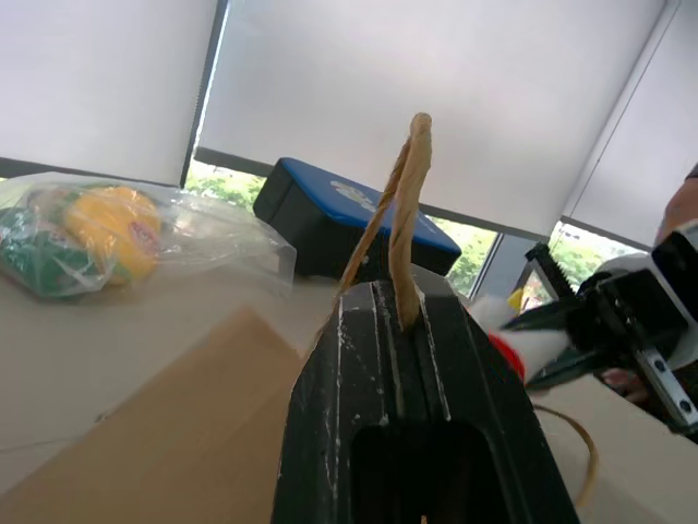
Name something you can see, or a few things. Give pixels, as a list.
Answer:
- cord (406, 207)

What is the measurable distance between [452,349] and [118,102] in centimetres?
75.6

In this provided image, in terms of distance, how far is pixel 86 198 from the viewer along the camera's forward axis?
433 mm

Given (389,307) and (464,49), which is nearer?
(389,307)

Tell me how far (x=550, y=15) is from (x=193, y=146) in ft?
2.743

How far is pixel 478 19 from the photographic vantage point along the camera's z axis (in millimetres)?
905

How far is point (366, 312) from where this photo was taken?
0.071 metres

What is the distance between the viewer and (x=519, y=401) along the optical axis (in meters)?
0.060

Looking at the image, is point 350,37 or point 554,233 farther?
point 554,233

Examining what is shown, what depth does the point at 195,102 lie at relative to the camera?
2.358 ft

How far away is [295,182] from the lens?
2.184ft

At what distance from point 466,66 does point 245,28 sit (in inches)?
19.27

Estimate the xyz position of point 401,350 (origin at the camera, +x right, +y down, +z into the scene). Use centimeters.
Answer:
(0.8, 1.3, 6.4)

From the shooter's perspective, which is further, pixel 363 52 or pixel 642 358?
pixel 363 52

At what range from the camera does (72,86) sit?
2.056 feet

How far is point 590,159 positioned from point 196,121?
1070 mm

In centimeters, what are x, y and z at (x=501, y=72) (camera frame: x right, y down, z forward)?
(34.8, -43.9, 98.1)

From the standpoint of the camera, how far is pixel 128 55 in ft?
2.079
